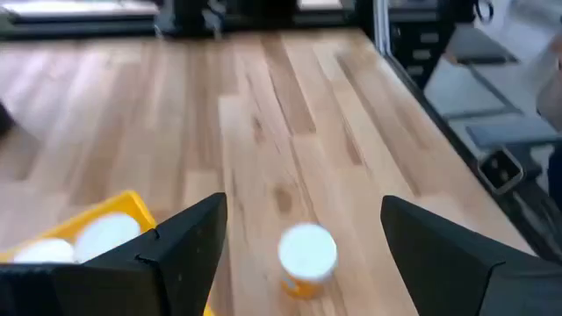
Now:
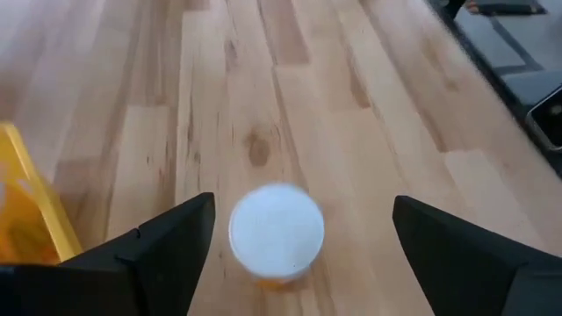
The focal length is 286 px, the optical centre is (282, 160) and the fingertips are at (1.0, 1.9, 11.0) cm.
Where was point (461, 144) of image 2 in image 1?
[432, 190]
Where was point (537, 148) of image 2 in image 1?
[488, 192]
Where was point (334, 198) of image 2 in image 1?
[341, 232]
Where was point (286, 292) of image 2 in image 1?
[312, 301]
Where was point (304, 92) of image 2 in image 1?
[313, 155]
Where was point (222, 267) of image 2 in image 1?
[267, 286]
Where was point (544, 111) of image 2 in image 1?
[488, 165]
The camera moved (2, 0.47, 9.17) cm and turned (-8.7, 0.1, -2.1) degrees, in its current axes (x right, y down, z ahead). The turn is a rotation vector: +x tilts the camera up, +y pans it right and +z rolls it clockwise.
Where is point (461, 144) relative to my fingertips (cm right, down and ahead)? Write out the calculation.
Same point in image 1: (432, 190)
Lens distortion: small
Without the rotation = (432, 190) rotated by (8.7, -0.1, 2.1) degrees = (430, 152)
Parallax in x = 430 - 461 = -31 px
Pixels from centre = 430 - 282 = 148 px
Depth = (focal length * move right - pixels from centre * move ahead) / parallax = (286 * 2 - 148 * 9.17) / (-31) = (572 - 1357.16) / (-31) = -785.16 / (-31) = 25.3 cm
Right of the camera: about 16.0 cm
Down from the camera: about -1.4 cm
Offset = (right, down, depth) - fingertips = (16.0, -1.4, 25.3) - (1.0, 1.9, 11.0) = (15.0, -3.3, 14.3) cm
Between the fingers? no
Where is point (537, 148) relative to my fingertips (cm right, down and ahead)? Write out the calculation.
Same point in image 1: (488, 192)
Lens distortion: small
Without the rotation = (488, 192) rotated by (8.7, -0.1, 2.1) degrees = (485, 156)
Parallax in x = 485 - 537 = -52 px
Pixels from centre = 485 - 282 = 203 px
Depth = (focal length * move right - pixels from centre * move ahead) / parallax = (286 * 2 - 203 * 9.17) / (-52) = (572 - 1861.51) / (-52) = -1289.51 / (-52) = 24.8 cm
Right of the camera: about 22.5 cm
Down from the camera: about -1.0 cm
Offset = (right, down, depth) - fingertips = (22.5, -1.0, 24.8) - (1.0, 1.9, 11.0) = (21.5, -2.9, 13.8) cm
Between the fingers? no
